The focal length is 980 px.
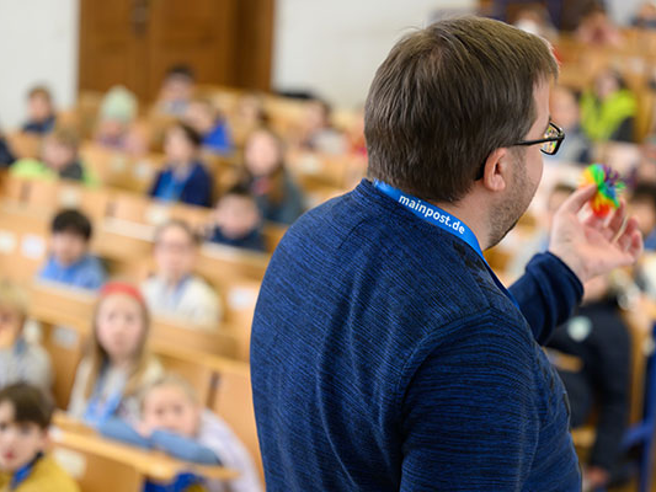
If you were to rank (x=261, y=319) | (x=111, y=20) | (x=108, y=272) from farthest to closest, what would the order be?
(x=111, y=20) > (x=108, y=272) > (x=261, y=319)

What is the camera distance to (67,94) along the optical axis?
26.8ft

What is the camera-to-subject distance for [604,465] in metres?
3.22

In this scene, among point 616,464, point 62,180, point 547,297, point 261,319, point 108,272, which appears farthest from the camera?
point 62,180

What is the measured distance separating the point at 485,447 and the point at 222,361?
7.59 feet

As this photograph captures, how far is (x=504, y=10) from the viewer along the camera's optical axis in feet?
37.6

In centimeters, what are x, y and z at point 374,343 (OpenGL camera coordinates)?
(4, -9, -91)

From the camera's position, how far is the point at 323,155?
20.5 ft

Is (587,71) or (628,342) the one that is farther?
(587,71)

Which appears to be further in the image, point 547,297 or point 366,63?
point 366,63

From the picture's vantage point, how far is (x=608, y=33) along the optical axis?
1070 cm

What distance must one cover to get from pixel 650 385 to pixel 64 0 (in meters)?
6.12

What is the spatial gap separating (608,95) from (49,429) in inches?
249

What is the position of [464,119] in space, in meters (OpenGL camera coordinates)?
(0.13, 0.12, -0.90)

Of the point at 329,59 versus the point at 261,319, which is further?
the point at 329,59

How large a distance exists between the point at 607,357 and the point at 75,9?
6.16 m

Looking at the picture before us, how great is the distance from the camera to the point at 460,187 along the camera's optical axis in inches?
37.2

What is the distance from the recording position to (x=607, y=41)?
421 inches

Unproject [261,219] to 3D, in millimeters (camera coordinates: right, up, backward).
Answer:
(-337, 134, -4989)

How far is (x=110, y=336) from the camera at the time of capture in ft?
10.1

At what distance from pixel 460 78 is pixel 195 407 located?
201cm

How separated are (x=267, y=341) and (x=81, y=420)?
205cm

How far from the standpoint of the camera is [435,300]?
0.89 meters
